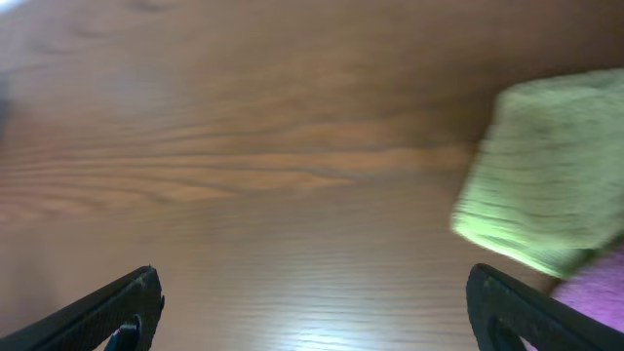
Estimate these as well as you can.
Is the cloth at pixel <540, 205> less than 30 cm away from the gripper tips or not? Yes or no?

yes

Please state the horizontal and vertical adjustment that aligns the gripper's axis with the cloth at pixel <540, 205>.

13.4 cm right, 2.1 cm down

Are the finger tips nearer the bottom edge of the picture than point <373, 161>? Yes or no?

yes

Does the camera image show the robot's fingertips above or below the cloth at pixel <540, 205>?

below

